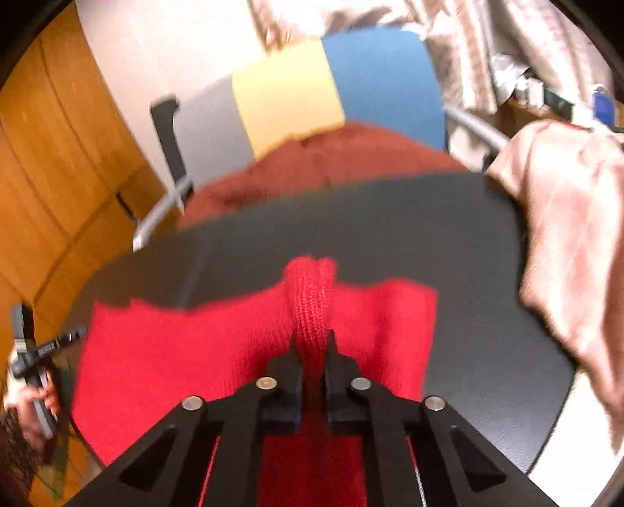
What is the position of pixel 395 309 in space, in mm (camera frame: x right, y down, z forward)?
(63, 28, 170)

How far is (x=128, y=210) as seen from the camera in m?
1.091

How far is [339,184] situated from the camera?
384 millimetres

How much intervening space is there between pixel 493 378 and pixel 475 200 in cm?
23.8

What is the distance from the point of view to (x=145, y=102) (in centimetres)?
89.9

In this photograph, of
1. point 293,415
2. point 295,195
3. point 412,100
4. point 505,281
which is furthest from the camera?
point 412,100

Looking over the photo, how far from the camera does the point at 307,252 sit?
29.7cm

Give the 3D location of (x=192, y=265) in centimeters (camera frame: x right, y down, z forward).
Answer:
(-20.4, -1.1, 37.6)

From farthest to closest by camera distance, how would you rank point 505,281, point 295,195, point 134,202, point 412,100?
point 134,202 → point 412,100 → point 295,195 → point 505,281

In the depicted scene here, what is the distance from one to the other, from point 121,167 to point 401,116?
1.517m

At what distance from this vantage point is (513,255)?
19.2cm

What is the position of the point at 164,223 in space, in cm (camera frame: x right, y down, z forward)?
(-97.3, -32.2, 136.1)

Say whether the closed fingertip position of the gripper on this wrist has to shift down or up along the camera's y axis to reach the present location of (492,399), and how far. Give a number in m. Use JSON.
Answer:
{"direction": "down", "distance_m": 0.060}

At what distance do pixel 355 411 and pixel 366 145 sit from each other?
1.670ft

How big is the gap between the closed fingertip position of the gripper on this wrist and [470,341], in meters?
0.136

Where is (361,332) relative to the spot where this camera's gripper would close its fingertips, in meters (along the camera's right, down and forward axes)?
(0.036, 0.008, 0.042)

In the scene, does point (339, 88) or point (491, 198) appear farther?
point (339, 88)

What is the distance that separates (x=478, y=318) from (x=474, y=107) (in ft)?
3.589

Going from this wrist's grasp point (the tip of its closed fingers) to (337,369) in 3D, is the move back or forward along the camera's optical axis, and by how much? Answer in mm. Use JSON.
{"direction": "back", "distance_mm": 39}

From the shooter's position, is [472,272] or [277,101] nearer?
[472,272]

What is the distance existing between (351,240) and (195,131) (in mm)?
989

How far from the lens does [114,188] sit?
3.224 feet

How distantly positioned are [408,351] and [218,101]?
1067 mm

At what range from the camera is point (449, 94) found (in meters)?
0.664

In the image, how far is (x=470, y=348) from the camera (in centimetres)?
15.7

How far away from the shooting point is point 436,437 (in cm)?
5.0

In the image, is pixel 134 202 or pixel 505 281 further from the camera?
pixel 134 202
